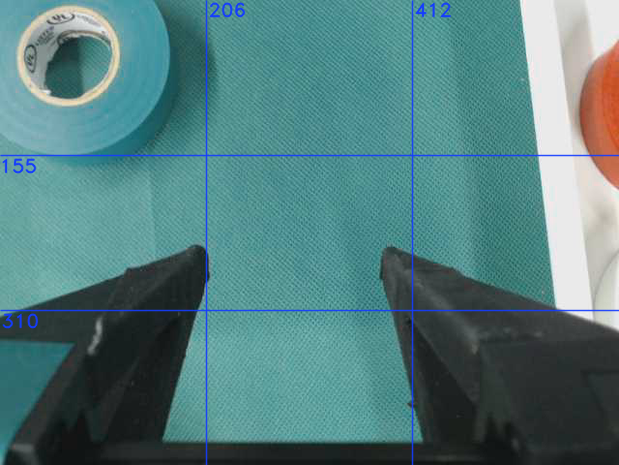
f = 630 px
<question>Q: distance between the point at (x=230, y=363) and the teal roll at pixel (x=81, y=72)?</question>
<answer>12.4 cm.</answer>
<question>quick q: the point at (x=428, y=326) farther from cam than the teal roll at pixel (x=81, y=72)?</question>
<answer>Nope.</answer>
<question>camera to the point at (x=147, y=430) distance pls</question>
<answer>11.7 cm.</answer>
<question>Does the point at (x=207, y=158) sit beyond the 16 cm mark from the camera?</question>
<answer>Yep.</answer>
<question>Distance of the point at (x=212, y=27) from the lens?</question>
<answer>24.4 cm.</answer>
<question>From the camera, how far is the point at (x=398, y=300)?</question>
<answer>14.0 cm.</answer>
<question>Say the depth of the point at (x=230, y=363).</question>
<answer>23.2 cm.</answer>
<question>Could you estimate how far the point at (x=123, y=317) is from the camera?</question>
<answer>10.0 cm.</answer>
